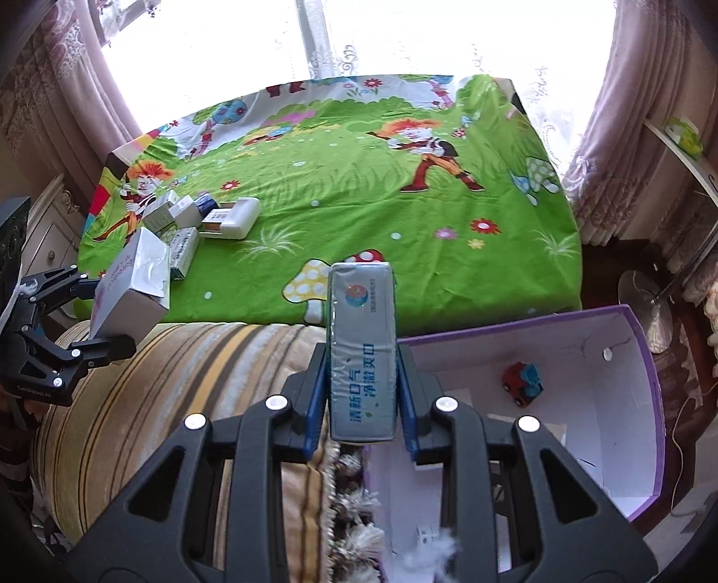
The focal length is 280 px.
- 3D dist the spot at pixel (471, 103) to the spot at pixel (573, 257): 36.6cm
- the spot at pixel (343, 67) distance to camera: 56.9cm
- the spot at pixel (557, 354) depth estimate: 29.3cm
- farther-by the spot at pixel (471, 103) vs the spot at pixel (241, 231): 11.7cm
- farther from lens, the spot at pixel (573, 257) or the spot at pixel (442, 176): the spot at pixel (442, 176)
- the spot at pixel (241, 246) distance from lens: 32.4cm
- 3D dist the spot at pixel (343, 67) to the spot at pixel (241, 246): 57.7cm
